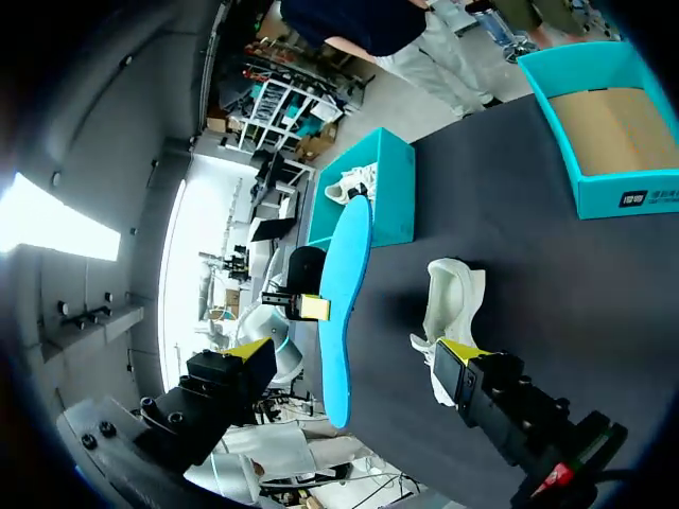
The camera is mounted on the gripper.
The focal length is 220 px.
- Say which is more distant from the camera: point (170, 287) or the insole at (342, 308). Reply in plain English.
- Point (170, 287) lies farther out.
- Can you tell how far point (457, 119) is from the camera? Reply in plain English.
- Roughly 134.2cm.
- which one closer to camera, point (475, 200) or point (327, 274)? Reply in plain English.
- Point (327, 274) is nearer the lens.
